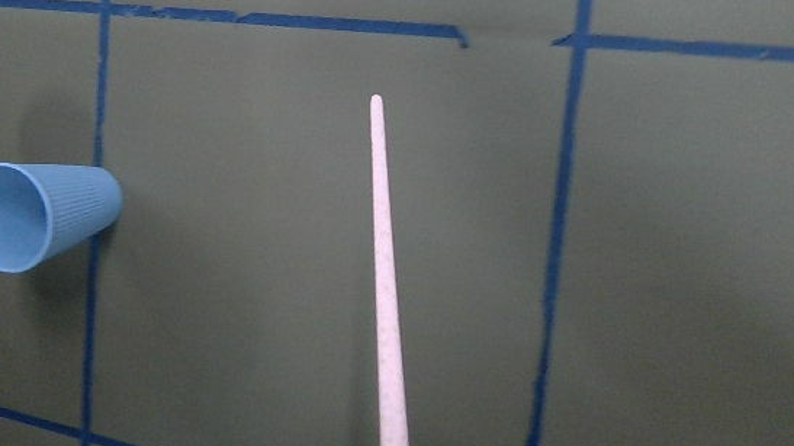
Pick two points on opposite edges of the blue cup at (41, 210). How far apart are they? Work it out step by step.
Actual span ≈ 7.3 cm
Edges: (41, 164), (41, 260)
Apparent span = 260 - 164 = 96 px
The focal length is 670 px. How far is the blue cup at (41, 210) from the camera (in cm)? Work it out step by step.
Depth = focal length · actual span / apparent span = 670 · 7.3 / 96 = 50.9 cm
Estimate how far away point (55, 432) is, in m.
0.631
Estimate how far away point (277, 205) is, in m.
0.547
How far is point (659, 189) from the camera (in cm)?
46.3
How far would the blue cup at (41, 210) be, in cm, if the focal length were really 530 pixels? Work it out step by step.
Depth = focal length · actual span / apparent span = 530 · 7.3 / 96 = 40.3 cm
